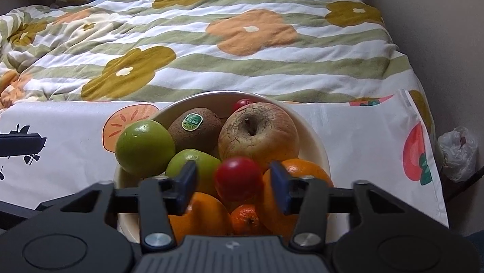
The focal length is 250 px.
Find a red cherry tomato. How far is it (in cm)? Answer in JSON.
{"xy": [238, 177], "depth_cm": 14.1}
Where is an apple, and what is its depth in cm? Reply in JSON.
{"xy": [261, 132], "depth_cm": 20.4}
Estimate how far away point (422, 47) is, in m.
0.71
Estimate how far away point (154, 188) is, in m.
0.09
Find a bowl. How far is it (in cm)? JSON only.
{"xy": [221, 103], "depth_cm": 28.4}
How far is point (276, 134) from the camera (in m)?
0.20
